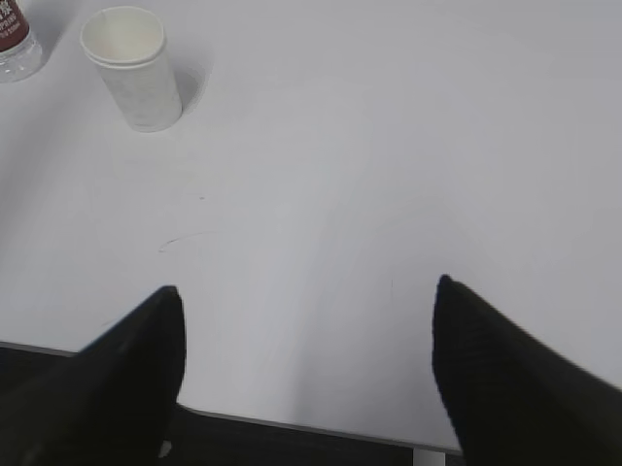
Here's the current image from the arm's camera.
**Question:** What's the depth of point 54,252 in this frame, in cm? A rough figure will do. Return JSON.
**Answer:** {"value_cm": 38}

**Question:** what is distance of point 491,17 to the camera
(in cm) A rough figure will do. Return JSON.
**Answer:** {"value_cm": 55}

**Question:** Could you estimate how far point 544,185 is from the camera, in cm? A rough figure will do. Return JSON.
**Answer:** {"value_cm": 41}

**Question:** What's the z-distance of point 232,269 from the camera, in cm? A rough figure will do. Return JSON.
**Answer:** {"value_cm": 37}

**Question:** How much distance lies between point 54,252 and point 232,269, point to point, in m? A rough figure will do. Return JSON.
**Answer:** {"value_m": 0.14}

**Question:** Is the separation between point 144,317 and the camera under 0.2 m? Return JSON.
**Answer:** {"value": true}

